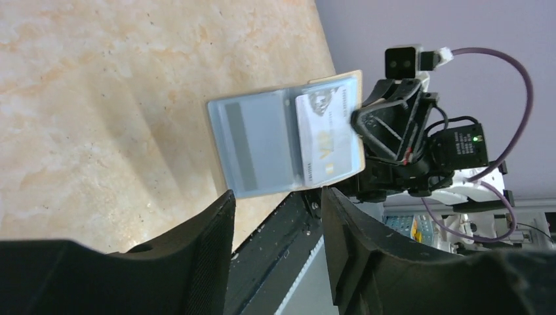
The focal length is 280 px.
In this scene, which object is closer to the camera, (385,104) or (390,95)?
(385,104)

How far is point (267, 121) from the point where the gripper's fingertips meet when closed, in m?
0.11

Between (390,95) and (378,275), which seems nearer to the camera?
(378,275)

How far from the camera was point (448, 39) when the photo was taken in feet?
2.12

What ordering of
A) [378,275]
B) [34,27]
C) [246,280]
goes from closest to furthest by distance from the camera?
[378,275], [34,27], [246,280]

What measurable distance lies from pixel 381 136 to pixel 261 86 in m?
0.24

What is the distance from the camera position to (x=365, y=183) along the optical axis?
50.4 cm

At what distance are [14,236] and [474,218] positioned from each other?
1443 mm

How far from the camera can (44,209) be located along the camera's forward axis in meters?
0.22

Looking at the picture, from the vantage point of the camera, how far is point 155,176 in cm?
29.5

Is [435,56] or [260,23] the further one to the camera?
[260,23]

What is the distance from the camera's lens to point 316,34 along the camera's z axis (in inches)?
26.85

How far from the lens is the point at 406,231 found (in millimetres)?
817

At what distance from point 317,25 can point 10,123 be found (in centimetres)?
63.3

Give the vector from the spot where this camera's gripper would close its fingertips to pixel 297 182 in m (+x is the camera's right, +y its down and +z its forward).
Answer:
(0.014, 0.004, 0.117)

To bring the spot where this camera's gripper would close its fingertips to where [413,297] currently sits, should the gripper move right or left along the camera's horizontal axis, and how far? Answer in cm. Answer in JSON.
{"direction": "right", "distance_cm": 2.4}

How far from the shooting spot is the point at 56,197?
224 mm

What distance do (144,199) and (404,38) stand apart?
0.68 metres

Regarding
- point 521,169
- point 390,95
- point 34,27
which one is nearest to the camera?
point 34,27

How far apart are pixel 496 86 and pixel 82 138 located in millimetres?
784

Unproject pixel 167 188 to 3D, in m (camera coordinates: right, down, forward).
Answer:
(-0.124, 0.033, 0.305)

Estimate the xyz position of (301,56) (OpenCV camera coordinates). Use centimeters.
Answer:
(4.1, -21.5, 60.1)

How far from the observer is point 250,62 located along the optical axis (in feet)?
1.49

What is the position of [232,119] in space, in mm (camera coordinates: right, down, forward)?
(-44, -33, 246)

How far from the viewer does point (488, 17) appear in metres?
0.60

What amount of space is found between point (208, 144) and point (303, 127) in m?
0.16

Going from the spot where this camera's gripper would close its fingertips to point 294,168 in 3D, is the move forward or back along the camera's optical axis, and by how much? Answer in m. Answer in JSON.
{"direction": "forward", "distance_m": 0.112}
